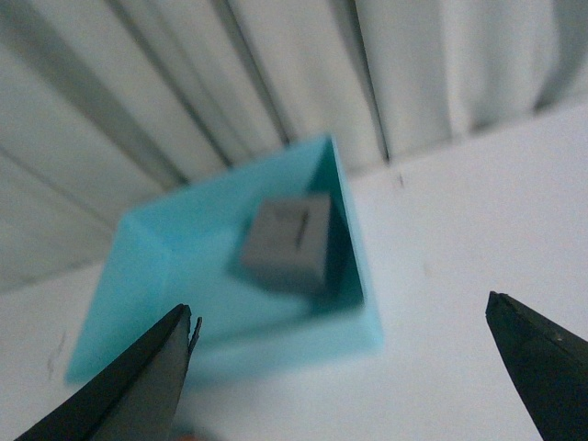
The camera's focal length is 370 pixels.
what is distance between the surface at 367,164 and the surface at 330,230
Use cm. 16.4 centimeters
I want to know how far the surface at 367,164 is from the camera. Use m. 0.508 meters
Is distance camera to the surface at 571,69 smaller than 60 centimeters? yes
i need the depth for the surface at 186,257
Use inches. 22.3 inches
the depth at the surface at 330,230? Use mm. 387 millimeters
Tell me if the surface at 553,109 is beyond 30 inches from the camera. no
